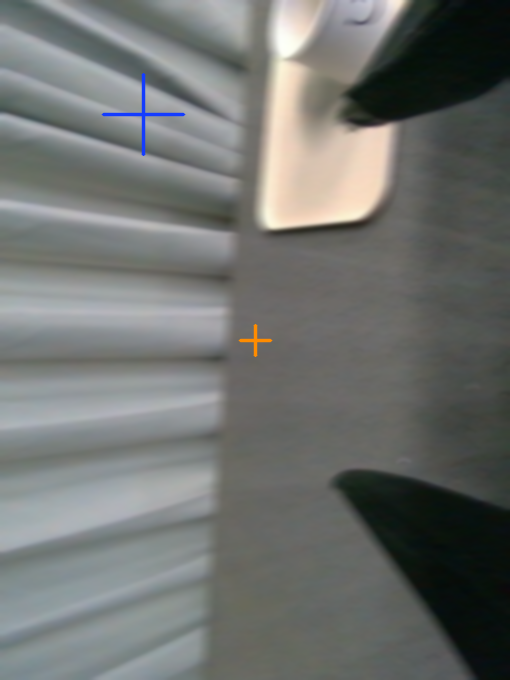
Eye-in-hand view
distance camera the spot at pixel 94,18 54.3 centimeters
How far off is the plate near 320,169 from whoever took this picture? 49.6 centimeters
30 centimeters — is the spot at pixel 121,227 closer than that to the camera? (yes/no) No
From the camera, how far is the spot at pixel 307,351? 51.5 centimeters
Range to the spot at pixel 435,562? 6.7 centimeters
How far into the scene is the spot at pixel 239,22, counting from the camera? 65.4 centimeters
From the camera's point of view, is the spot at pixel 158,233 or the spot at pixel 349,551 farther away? The spot at pixel 158,233
